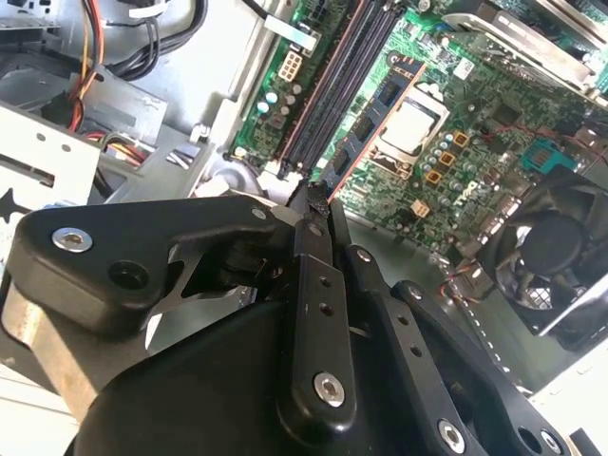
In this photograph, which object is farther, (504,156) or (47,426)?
(47,426)

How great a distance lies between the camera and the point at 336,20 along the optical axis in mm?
264

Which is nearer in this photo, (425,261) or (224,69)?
(224,69)

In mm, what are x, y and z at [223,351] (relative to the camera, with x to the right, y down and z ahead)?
(-15, 23, 69)

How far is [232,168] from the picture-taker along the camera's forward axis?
329mm

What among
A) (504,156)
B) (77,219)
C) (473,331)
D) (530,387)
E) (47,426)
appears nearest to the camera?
(77,219)

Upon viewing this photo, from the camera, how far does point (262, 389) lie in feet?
0.215

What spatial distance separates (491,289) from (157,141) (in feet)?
0.948

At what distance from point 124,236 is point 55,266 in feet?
0.052

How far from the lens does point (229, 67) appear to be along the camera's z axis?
0.963 ft

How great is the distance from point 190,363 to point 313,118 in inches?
10.01

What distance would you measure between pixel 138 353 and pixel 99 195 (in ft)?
0.516

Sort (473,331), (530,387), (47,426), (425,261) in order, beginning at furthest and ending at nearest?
(47,426)
(425,261)
(473,331)
(530,387)

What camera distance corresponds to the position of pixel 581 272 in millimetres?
223

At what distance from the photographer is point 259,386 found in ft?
0.216

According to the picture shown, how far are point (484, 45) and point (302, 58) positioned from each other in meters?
0.120

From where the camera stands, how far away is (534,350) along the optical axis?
25.3 centimetres

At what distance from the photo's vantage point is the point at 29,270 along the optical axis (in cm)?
6.5

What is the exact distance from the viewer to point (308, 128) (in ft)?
0.971

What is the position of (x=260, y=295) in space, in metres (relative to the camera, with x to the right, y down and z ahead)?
(-0.012, 0.020, 0.111)

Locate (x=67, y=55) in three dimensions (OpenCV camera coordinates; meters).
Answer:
(-0.167, -0.122, 0.264)

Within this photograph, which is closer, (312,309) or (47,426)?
(312,309)

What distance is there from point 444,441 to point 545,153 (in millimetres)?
313
